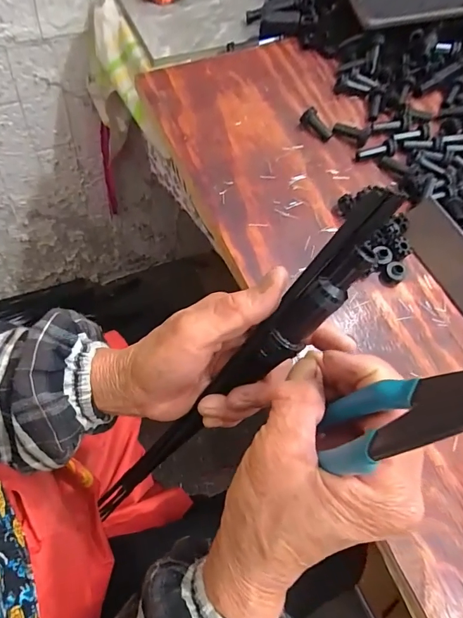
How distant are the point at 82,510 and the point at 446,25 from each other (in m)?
0.679

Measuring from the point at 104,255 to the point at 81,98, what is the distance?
470 millimetres

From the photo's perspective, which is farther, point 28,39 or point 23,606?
point 28,39

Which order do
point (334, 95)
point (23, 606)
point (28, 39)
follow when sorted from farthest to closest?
point (28, 39)
point (334, 95)
point (23, 606)

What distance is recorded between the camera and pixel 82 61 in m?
0.676

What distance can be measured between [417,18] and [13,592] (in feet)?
2.252

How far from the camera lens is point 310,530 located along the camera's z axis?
16.5cm

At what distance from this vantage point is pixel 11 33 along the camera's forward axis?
1.974ft

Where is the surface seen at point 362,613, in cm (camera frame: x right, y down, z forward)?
(30.1, 74.0, 92.0)

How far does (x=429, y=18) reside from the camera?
1.809 feet

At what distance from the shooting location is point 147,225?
1.125 m

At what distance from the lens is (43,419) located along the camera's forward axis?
0.236 metres

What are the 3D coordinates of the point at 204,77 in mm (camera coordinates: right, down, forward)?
(-43, -261, 521)

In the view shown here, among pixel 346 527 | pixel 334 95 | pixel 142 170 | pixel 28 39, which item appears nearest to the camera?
pixel 346 527

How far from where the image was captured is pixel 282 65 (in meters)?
0.553

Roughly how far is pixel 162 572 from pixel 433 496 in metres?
0.219

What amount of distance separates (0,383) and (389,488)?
228mm

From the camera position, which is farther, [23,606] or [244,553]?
[23,606]

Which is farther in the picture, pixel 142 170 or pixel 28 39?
pixel 142 170

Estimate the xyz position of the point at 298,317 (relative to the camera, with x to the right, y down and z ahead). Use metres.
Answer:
(0.030, 0.008, 0.216)

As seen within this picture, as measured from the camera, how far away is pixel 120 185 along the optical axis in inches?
38.13

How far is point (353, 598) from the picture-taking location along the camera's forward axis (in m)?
0.929

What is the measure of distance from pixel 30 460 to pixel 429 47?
602 mm
